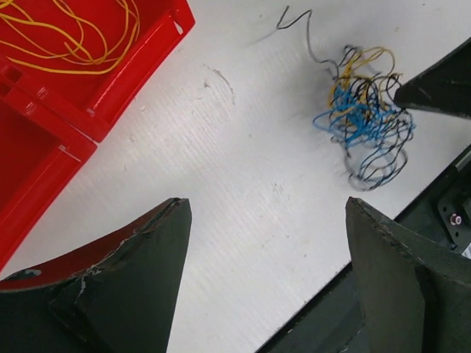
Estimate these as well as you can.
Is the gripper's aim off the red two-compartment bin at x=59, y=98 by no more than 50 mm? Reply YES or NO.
NO

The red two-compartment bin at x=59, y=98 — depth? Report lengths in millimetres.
215 mm

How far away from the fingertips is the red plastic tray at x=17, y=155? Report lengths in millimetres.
215 mm

